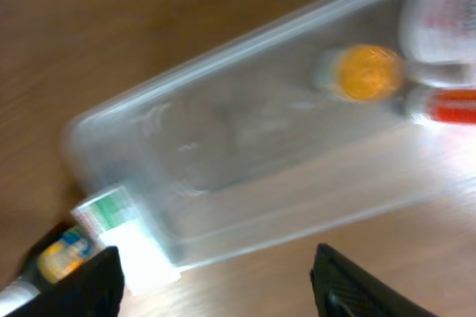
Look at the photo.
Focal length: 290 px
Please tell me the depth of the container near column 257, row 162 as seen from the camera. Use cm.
28.6 centimeters
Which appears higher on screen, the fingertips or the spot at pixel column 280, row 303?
the fingertips
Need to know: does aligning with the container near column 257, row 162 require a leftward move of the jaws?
no
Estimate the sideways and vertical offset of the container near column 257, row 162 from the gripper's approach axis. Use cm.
right 3.8 centimeters and down 5.6 centimeters
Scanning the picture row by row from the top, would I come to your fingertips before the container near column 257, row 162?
no
